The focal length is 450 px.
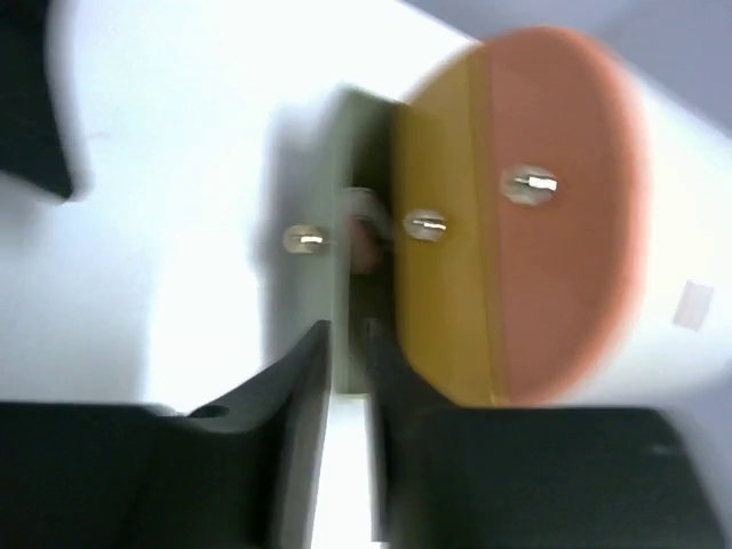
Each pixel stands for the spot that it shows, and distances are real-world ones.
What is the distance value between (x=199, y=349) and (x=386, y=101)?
0.224 meters

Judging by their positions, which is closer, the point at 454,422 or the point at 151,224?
the point at 454,422

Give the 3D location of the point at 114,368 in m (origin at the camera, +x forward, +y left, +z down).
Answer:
(0.294, 0.167, 0.058)

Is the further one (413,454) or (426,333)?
(426,333)

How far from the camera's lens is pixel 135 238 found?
1.032 feet

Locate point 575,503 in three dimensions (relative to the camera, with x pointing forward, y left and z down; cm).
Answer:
(3.0, -1.4, 1.5)

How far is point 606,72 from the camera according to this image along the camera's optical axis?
0.193 metres

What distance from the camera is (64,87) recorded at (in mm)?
308

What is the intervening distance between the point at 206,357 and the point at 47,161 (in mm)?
172

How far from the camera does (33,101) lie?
0.574 feet

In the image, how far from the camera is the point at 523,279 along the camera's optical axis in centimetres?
21.4

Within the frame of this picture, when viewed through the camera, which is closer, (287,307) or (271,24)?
(287,307)

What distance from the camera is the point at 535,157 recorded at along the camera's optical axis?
0.702 ft

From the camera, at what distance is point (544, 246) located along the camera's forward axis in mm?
206

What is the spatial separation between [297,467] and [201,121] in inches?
13.04

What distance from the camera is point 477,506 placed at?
0.030 metres

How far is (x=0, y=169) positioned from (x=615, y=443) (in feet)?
0.765

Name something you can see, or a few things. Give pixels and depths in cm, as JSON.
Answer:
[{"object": "grey-green drawer", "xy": [344, 150], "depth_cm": 31.6}, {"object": "yellow drawer", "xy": [440, 287], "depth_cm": 26.3}, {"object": "orange drawer", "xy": [561, 219], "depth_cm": 20.0}, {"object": "small shiny knob", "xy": [303, 239], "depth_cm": 31.2}]
